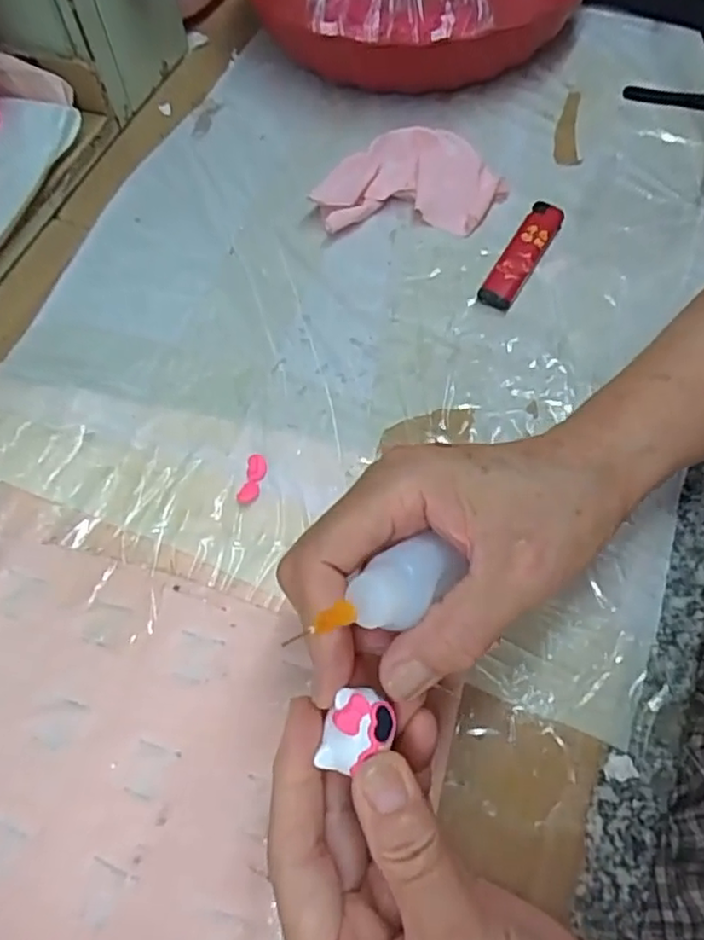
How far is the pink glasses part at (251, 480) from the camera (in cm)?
30.6
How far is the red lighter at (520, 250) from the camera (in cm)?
36.3
